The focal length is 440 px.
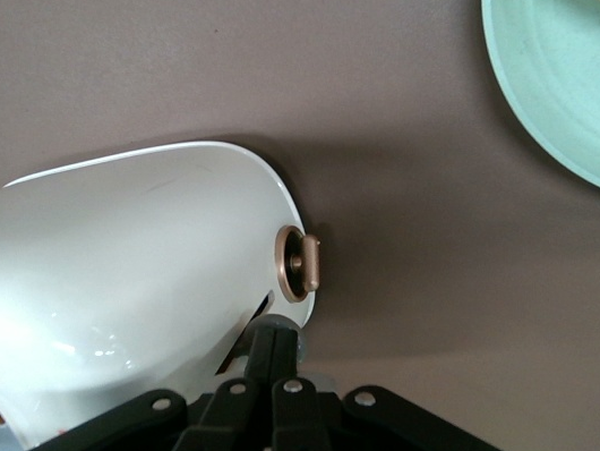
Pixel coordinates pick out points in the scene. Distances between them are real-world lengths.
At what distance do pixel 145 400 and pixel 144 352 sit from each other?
2.6cm

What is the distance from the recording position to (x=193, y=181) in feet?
0.639

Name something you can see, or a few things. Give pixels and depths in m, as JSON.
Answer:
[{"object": "bronze-coloured knob", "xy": [297, 263], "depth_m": 0.221}]

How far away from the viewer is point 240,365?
137 mm

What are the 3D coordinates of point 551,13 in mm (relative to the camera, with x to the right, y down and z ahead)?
(108, -91, 181)

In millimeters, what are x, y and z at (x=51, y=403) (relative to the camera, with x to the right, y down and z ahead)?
(-70, 50, 125)

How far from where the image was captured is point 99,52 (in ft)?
0.832

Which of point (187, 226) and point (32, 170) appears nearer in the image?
point (187, 226)

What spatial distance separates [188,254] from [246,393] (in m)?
0.064

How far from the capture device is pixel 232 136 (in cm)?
25.1

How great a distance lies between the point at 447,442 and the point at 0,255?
0.445 ft

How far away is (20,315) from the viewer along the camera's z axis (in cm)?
12.4

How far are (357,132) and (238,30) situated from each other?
0.083 m

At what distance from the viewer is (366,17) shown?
0.208 m

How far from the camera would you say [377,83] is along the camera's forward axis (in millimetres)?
218

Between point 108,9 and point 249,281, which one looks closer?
point 249,281

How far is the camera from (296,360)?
0.133m
